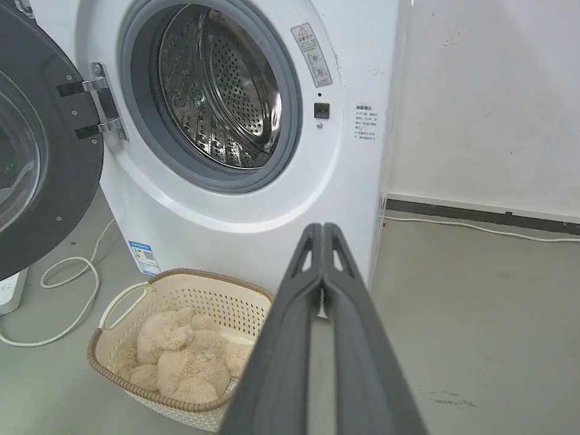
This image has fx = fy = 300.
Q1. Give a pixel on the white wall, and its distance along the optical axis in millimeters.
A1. (533, 90), 714 millimetres

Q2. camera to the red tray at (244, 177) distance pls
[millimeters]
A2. Not visible

